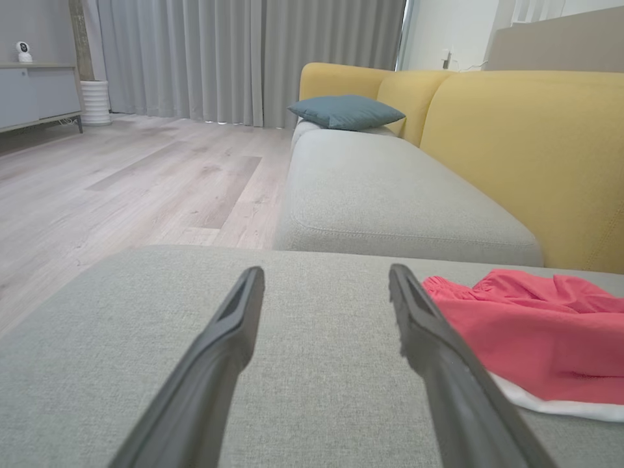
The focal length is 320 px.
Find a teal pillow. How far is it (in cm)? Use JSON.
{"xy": [340, 112], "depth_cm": 158.4}
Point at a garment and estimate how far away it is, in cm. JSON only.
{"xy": [580, 348], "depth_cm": 24.3}
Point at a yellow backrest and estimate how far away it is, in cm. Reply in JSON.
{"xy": [600, 151], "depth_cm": 58.9}
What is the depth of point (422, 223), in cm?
63.7
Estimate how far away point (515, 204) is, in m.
0.812
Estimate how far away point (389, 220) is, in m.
0.635
